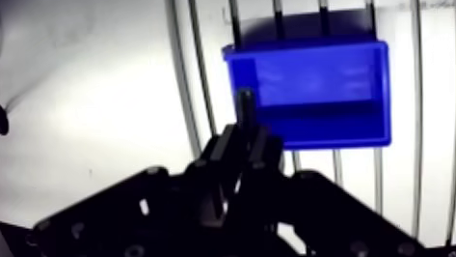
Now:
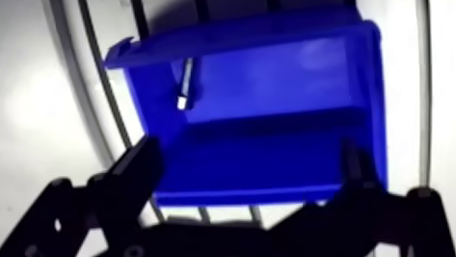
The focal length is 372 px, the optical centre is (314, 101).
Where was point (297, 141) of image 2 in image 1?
[335, 119]
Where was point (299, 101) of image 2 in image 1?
[337, 95]
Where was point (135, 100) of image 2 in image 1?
[232, 84]
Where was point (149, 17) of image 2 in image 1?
[243, 34]
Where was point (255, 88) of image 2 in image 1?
[310, 85]
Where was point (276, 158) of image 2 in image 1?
[322, 127]
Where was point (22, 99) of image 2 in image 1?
[129, 82]
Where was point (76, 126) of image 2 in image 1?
[174, 104]
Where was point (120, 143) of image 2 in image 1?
[205, 120]
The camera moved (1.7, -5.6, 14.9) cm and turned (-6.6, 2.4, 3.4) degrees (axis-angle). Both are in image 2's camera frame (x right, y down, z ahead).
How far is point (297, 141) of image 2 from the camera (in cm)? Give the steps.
Match in image 1: (335, 119)
Lens distortion: small
Corrected for the turn = (335, 119) rotated by (6.6, -2.4, -3.4) degrees = (319, 75)
Disparity in y = 75 - 141 = -66 px
Pixels from centre = 75 - 101 = -26 px
Depth = (focal length * move down - pixels from centre * move ahead) / disparity = (372 * (-5.6) - (-26) * 14.9) / (-66) = (-2083.2 - (-387.4)) / (-66) = -1695.8 / (-66) = 25.7 cm
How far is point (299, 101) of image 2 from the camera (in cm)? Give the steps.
Match in image 1: (337, 95)
Lens distortion: small
Corrected for the turn = (337, 95) rotated by (6.6, -2.4, -3.4) degrees = (320, 51)
Disparity in y = 51 - 101 = -50 px
Pixels from centre = 51 - 101 = -50 px
Depth = (focal length * move down - pixels from centre * move ahead) / disparity = (372 * (-5.6) - (-50) * 14.9) / (-50) = (-2083.2 - (-745)) / (-50) = -1338.2 / (-50) = 26.8 cm
